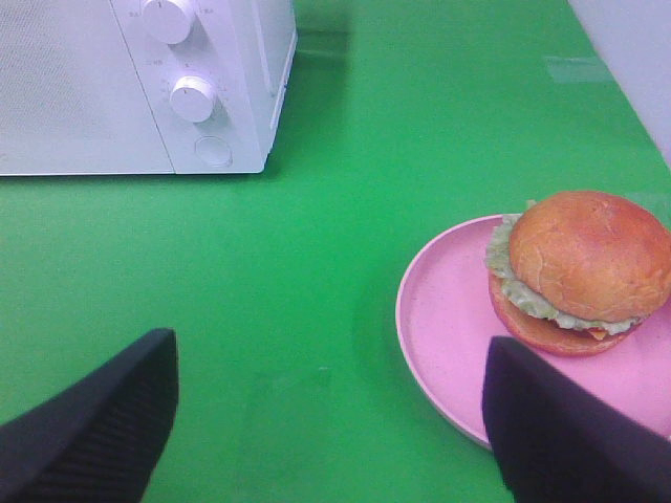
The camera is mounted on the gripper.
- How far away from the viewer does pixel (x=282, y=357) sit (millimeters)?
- Roughly 399 mm from the viewpoint.
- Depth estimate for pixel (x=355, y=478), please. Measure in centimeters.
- It's 33.9 cm away.
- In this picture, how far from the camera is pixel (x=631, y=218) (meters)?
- Roughly 0.341 m from the viewpoint.
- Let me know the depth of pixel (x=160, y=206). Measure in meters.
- Estimated at 0.519 m.
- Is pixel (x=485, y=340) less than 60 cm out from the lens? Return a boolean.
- True
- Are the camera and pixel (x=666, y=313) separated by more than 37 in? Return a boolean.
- False
